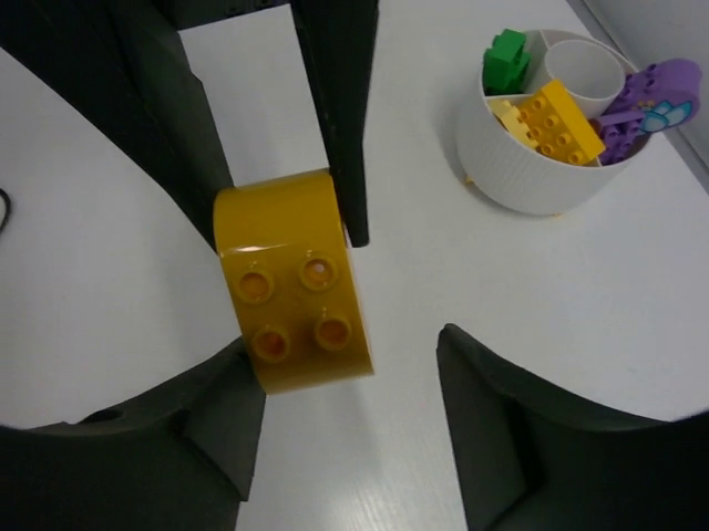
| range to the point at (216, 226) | 11.1 cm |
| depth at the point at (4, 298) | 33.6 cm |
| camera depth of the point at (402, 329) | 35.6 cm |
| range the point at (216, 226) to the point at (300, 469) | 25.1 cm |
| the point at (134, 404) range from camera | 8.4 cm |
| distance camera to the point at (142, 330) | 33.6 cm |
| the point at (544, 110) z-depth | 31.1 cm |
